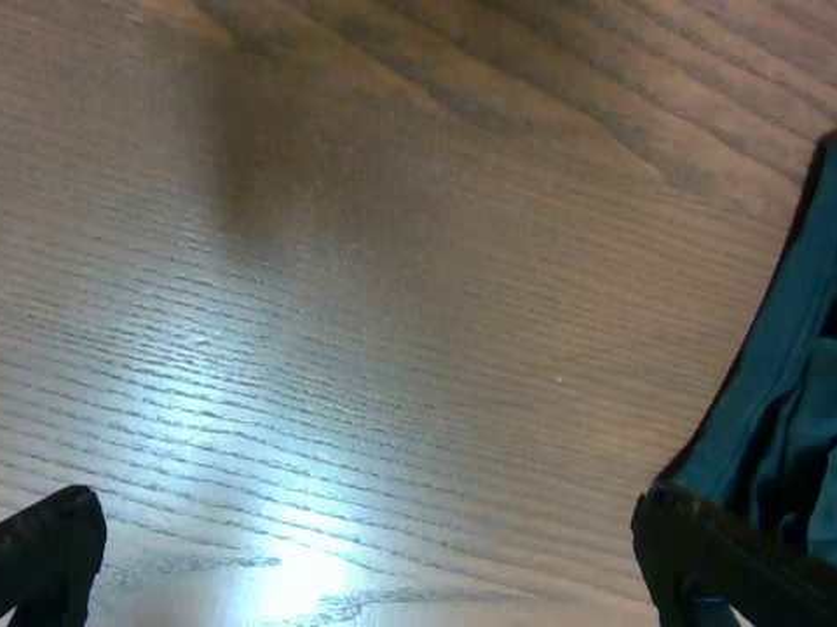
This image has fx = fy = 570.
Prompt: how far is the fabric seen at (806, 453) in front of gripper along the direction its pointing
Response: Around 0.125 metres.

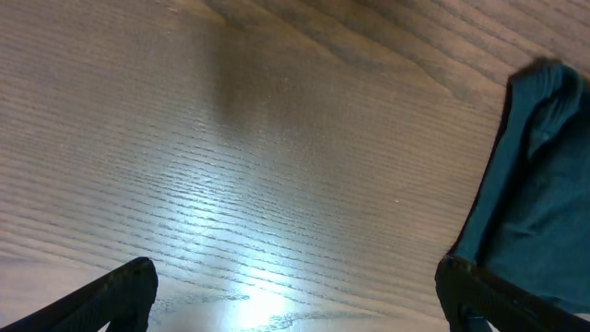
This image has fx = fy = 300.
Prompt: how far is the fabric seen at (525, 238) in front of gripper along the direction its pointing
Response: Around 0.123 metres.

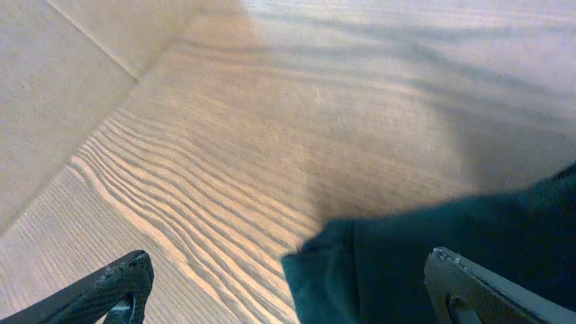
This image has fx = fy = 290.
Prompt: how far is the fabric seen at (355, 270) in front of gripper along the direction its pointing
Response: Around 0.059 metres.

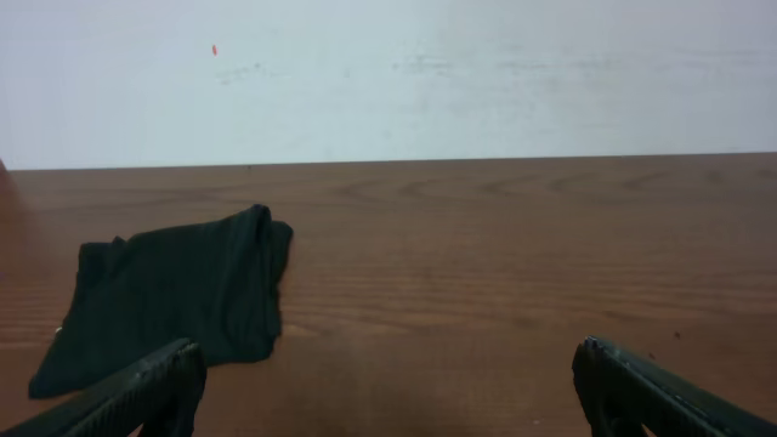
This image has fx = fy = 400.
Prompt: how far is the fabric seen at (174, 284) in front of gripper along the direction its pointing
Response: Around 0.201 metres.

